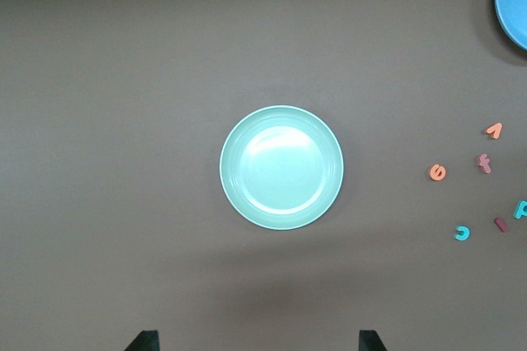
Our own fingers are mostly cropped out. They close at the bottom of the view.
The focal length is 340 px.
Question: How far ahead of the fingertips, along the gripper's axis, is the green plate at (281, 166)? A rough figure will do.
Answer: It's 16 inches.

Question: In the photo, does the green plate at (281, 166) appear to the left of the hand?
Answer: No.

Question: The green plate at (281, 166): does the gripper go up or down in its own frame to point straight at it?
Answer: Move up.

